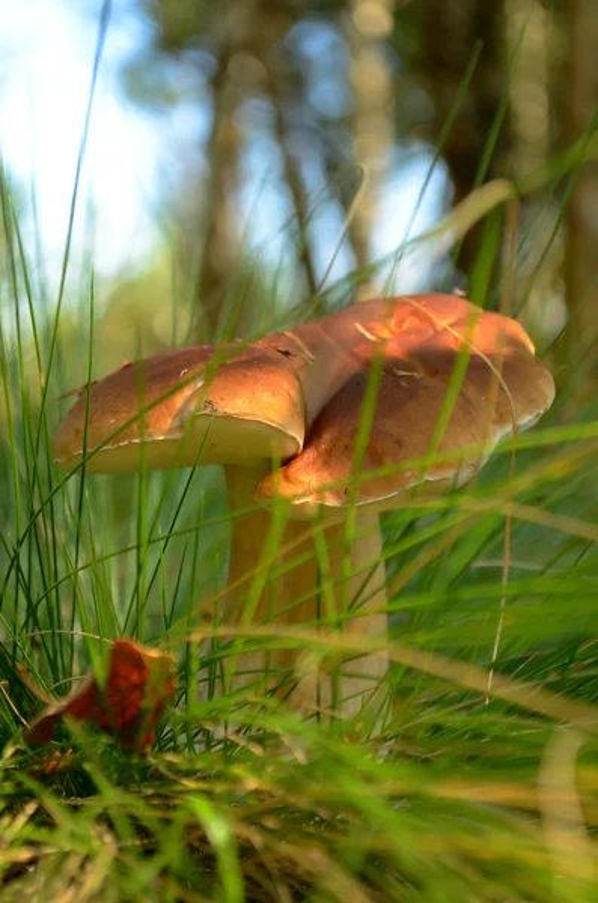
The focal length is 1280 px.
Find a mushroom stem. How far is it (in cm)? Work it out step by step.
Position in the image: (305, 601)
Edges: (253, 468), (350, 715)
Apparent span = √((350 − 253)² + (715 − 468)²) = 265 px
Real span ≈ 8.8 cm
Distance = focal length × real span ÷ apparent span = 1280 × 8.8 ÷ 265 = 42.5 cm
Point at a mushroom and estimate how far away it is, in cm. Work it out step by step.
Position in the image: (321, 453)
Edges: (59, 462), (529, 340)
Apparent span = √((529 − 59)² + (462 − 340)²) = 486 px
Real span ≈ 15.0 cm
Distance = focal length × real span ÷ apparent span = 1280 × 15.0 ÷ 486 = 39.5 cm
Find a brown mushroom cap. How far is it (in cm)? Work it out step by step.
Position in the image: (214, 399)
Edges: (54, 450), (389, 309)
Apparent span = √((389 − 54)² + (450 − 309)²) = 363 px
Real span ≈ 11.2 cm
Distance = focal length × real span ÷ apparent span = 1280 × 11.2 ÷ 363 = 39.5 cm
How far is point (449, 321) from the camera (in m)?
0.428
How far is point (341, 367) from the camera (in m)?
0.418
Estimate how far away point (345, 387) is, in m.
0.410
